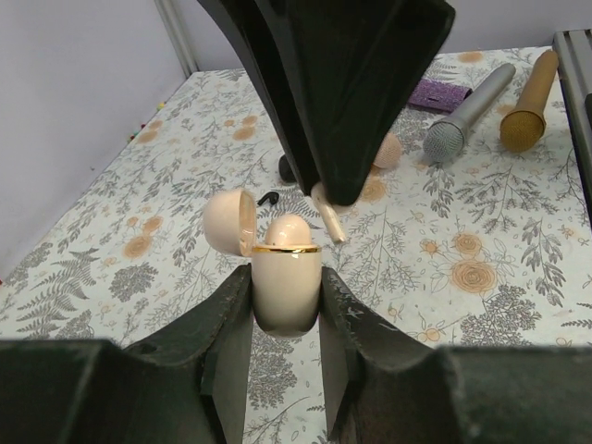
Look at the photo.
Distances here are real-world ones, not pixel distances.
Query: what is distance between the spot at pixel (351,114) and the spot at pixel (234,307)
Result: About 82 mm.
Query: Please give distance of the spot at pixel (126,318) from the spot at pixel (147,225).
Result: About 154 mm.
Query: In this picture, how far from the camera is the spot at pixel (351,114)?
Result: About 143 mm.
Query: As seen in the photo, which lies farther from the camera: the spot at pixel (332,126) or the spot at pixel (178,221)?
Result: The spot at pixel (178,221).
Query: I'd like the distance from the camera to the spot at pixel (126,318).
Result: About 448 mm.
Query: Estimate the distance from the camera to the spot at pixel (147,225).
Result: About 559 mm.
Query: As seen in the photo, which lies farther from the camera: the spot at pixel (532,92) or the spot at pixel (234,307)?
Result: The spot at pixel (532,92).
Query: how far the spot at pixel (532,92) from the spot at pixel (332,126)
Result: About 499 mm.
